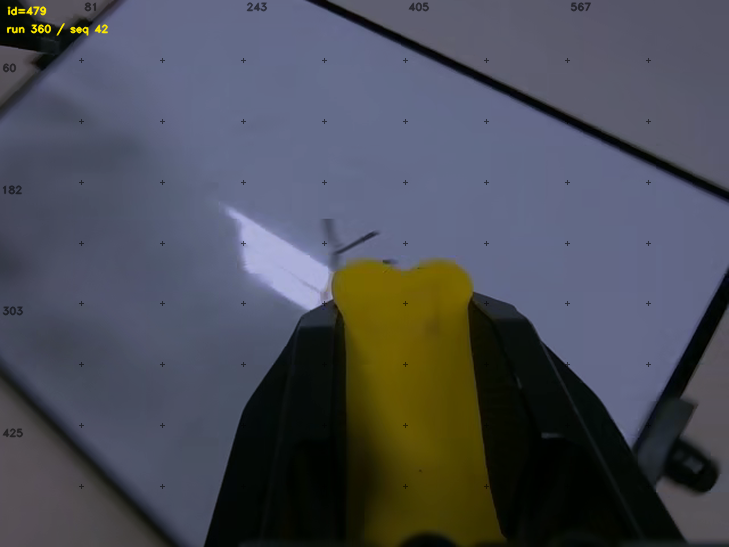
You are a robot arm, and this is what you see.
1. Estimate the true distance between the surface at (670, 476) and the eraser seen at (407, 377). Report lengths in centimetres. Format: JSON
{"result_cm": 12.2}
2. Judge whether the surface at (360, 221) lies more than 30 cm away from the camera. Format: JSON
{"result": false}
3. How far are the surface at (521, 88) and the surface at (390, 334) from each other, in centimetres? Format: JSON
{"result_cm": 16.3}
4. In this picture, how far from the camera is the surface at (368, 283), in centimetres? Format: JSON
{"result_cm": 9.9}
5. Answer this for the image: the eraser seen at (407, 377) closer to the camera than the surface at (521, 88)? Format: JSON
{"result": true}
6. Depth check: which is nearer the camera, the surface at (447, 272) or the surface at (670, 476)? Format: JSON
{"result": "surface at (447, 272)"}
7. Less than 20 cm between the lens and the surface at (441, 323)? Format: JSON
{"result": true}
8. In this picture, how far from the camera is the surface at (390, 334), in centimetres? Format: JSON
{"result_cm": 9.3}
